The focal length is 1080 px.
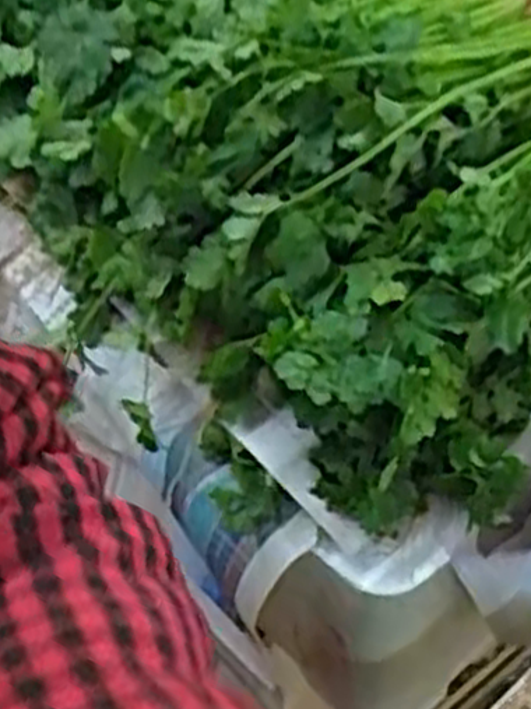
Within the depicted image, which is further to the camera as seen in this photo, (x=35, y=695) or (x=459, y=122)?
(x=459, y=122)

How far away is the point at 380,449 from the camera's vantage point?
18.63 inches

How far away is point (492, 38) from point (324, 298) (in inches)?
6.58

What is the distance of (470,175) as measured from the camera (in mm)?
507

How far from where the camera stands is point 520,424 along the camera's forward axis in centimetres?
52.8

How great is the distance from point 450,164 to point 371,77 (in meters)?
0.054

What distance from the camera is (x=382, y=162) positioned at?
1.606 feet

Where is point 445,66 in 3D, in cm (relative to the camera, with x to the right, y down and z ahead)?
(8.2, -12.9, 50.6)

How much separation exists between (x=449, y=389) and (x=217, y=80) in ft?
0.536

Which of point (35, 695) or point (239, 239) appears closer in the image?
point (35, 695)

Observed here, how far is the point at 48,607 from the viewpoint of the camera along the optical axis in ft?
0.863

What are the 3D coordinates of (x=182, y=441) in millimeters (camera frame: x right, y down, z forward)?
(-43, 45, 559)

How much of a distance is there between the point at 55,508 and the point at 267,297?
20.1cm

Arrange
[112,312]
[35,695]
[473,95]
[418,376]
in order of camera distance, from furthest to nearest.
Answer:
1. [112,312]
2. [473,95]
3. [418,376]
4. [35,695]

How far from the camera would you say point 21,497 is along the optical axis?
0.969 feet

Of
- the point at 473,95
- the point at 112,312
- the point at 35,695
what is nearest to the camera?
the point at 35,695

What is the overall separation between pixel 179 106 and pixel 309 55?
0.215 feet

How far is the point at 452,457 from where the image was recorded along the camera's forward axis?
486 millimetres

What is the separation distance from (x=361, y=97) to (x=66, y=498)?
24.9 centimetres

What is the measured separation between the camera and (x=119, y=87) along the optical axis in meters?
0.524

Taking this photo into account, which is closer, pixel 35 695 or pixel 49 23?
pixel 35 695

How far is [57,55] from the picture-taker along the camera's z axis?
1.785 ft

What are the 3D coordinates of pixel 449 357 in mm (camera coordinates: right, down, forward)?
(81, 1, 476)
